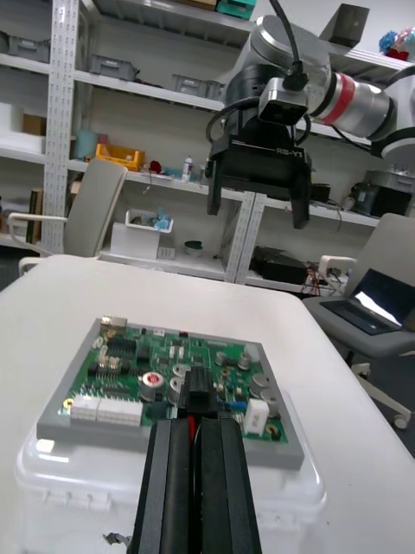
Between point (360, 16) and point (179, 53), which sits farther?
point (179, 53)

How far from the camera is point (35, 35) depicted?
7.642ft

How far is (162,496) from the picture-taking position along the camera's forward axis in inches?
3.16

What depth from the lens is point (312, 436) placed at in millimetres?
478

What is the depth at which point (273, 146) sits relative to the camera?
14.54 inches

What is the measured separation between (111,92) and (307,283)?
7.117 feet

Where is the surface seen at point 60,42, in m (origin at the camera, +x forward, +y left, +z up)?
(2.100, 0.905, 1.460)

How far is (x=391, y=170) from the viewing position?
8.557 ft

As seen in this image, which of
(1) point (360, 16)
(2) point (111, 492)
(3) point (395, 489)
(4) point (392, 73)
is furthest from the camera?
(4) point (392, 73)

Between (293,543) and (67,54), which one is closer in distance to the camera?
(293,543)

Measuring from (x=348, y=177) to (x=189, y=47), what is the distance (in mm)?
1694

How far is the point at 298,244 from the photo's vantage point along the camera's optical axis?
304.7cm

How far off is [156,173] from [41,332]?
7.121ft

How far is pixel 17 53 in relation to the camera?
6.924 ft

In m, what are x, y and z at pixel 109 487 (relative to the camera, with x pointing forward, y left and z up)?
(0.253, 0.072, -0.160)

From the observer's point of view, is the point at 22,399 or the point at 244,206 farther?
the point at 244,206

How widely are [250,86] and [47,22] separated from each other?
107.41 inches

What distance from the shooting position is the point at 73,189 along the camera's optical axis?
8.162 feet

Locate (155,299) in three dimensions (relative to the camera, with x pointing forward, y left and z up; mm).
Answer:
(803, 117, -57)

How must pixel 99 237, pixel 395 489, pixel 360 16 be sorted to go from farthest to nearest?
pixel 360 16 → pixel 99 237 → pixel 395 489

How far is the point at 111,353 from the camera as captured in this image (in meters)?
0.329

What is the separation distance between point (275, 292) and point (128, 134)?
220.9cm

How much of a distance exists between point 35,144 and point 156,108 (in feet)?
3.097
